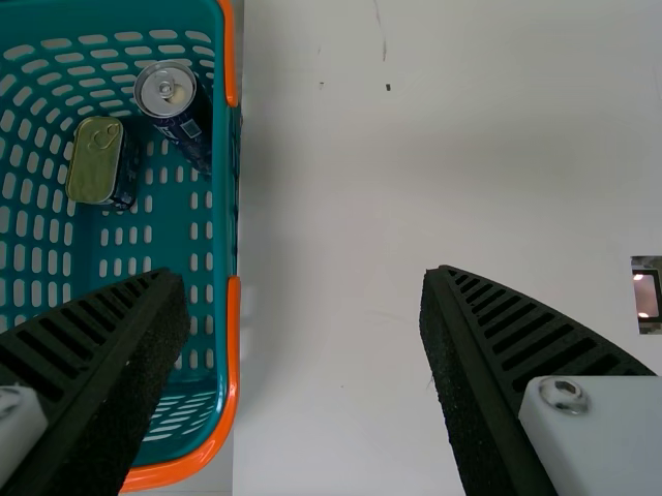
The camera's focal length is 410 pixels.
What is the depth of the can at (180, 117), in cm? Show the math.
Real size ≈ 5.3 cm
Endpoints: (162, 133), (207, 96)
Apparent size = √((207 - 162)² + (133 - 96)²) = 58 px
Depth = focal length × real size / apparent size = 410 × 5.3 / 58 = 37.5 cm
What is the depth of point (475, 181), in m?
0.331
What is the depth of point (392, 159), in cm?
33.7
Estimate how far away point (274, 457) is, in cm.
30.0
